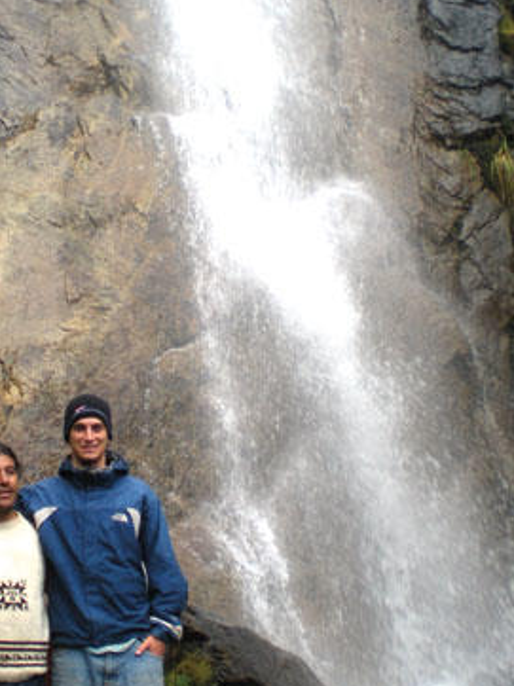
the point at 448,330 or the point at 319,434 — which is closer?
the point at 319,434

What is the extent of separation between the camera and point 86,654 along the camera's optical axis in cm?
365

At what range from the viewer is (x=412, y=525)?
8.29m

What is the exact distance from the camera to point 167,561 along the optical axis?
12.5ft

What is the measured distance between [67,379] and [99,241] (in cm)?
142

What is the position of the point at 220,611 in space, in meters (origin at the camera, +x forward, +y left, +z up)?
(6.92, 0.26, -1.87)

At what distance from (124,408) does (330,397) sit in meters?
1.92

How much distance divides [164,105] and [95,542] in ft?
21.8

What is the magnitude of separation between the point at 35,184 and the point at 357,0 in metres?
5.82

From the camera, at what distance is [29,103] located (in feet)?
28.8

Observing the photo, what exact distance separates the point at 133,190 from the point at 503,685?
16.5 feet

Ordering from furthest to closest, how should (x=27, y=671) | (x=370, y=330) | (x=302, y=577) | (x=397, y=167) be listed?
(x=397, y=167), (x=370, y=330), (x=302, y=577), (x=27, y=671)

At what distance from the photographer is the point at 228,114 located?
10.1 meters

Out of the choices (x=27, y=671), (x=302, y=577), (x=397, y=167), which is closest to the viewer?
(x=27, y=671)

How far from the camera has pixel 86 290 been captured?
8.10 m

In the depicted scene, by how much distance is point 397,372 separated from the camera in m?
9.21

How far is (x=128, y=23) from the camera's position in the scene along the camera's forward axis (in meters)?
10.0

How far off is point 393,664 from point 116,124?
5253mm

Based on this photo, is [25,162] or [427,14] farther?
[427,14]

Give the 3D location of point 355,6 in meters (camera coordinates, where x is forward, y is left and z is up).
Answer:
(12.27, -1.20, 4.15)

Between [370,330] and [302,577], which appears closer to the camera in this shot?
[302,577]

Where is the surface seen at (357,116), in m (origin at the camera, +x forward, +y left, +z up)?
(11.30, -1.13, 2.57)

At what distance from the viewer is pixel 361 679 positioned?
707 centimetres
